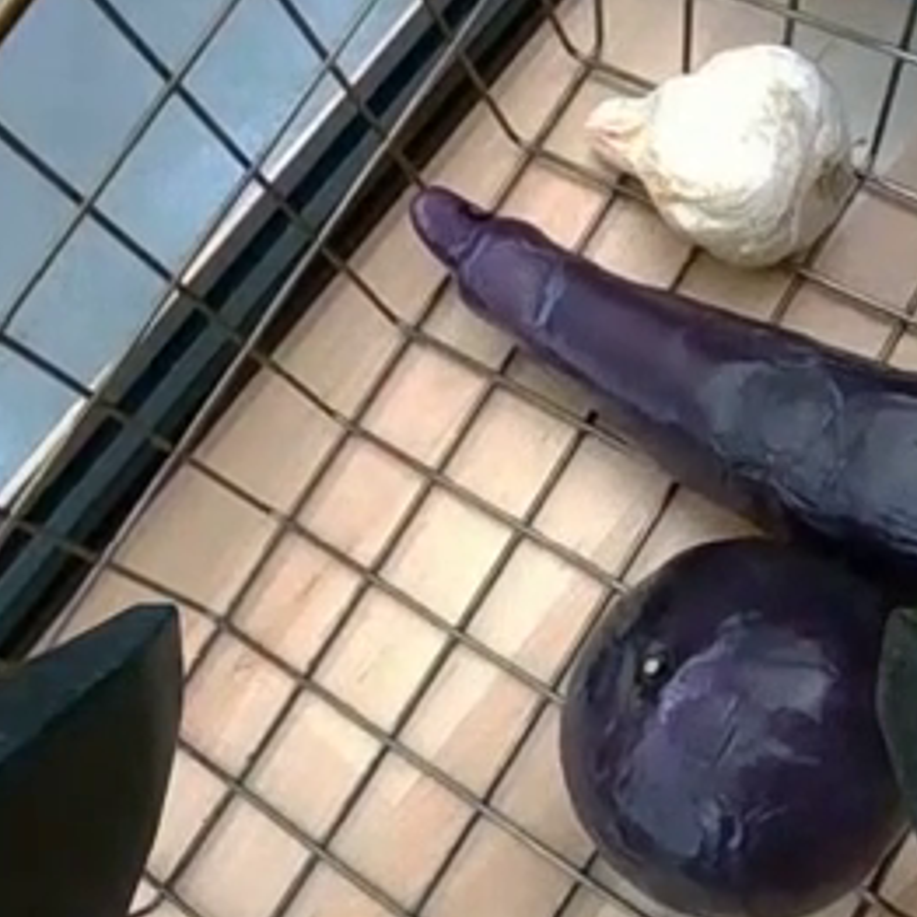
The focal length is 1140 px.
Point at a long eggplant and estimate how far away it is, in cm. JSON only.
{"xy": [817, 425], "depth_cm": 21.3}
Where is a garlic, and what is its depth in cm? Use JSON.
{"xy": [743, 148], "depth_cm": 23.4}
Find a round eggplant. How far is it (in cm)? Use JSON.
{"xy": [729, 729], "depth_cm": 18.4}
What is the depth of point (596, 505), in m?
0.259
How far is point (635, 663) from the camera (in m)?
0.198
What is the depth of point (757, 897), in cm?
18.3
